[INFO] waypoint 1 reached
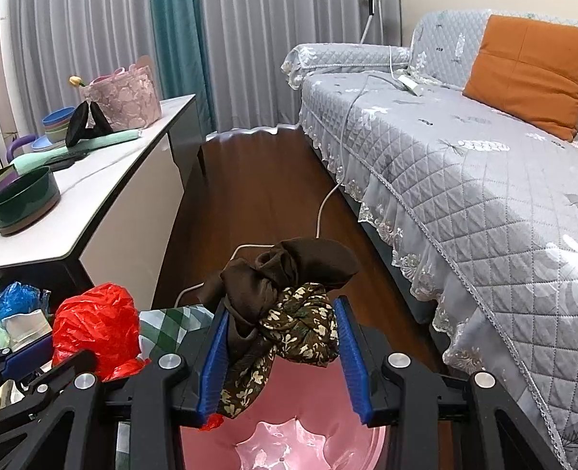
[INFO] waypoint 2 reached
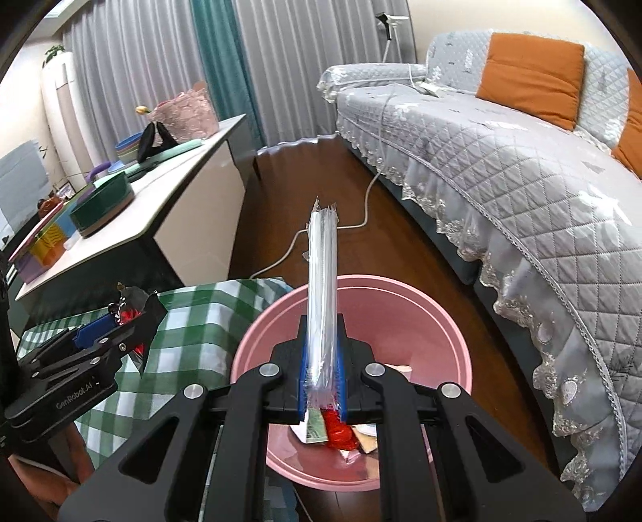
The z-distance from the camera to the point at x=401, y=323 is thirty-one centimetres.
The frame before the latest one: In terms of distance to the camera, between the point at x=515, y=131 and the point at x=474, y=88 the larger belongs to the point at x=474, y=88.
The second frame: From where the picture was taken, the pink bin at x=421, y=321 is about twenty-eight centimetres away.
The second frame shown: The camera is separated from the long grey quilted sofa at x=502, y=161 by twenty-nine centimetres.
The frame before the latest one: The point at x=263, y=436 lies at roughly forty-five centimetres from the camera.
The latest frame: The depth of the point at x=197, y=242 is thirty-nine centimetres.
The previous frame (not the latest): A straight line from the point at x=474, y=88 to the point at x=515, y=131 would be forty centimetres long.
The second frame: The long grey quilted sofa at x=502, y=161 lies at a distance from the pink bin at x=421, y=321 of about twenty-nine centimetres.
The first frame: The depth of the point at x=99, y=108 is sixty centimetres.
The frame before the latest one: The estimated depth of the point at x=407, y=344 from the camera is fifty-nine centimetres.
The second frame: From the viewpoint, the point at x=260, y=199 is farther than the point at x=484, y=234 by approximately seventy-seven centimetres.
